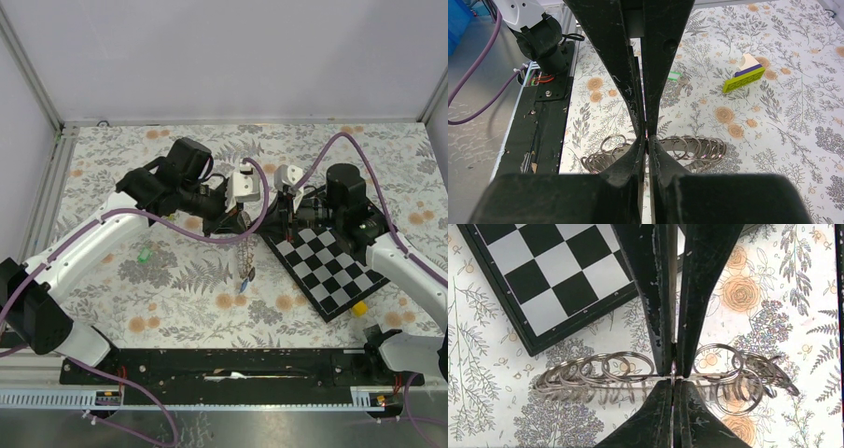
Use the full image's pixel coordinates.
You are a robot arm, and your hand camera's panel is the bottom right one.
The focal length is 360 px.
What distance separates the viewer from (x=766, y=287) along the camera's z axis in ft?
1.237

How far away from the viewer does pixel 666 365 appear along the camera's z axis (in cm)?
13.1

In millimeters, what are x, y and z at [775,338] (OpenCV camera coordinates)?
(139, 3, 369)

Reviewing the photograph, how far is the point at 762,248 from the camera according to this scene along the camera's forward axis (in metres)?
0.383

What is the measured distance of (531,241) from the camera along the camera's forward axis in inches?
14.88

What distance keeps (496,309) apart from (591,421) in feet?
0.508

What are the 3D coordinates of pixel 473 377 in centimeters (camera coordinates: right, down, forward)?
(-17.6, 4.3, 38.4)

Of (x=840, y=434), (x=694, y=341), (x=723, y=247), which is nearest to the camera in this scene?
(x=723, y=247)

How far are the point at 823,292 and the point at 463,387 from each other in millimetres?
394

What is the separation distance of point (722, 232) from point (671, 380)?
2.49 inches

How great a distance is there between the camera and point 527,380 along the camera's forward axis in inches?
14.96

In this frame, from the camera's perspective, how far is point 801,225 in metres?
0.384

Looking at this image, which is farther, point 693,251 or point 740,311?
point 740,311

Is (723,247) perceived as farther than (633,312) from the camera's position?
No

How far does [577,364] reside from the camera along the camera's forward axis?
14.87 inches

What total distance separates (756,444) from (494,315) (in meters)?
0.305

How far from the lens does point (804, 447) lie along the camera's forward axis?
0.352 metres
